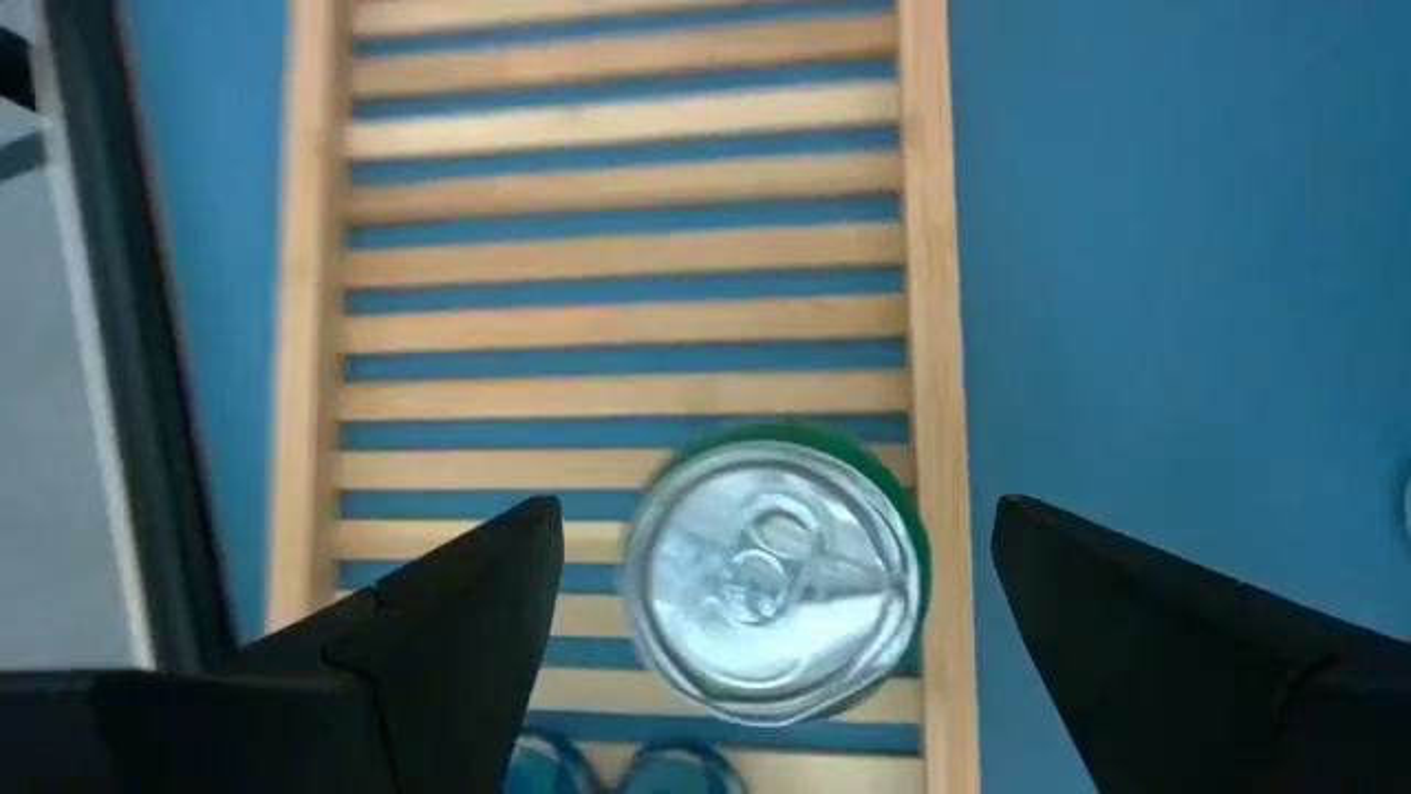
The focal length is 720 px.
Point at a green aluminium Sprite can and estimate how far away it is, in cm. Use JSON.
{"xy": [777, 570], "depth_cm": 14.3}
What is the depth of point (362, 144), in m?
0.296
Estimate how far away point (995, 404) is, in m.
0.254
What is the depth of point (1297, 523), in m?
0.237
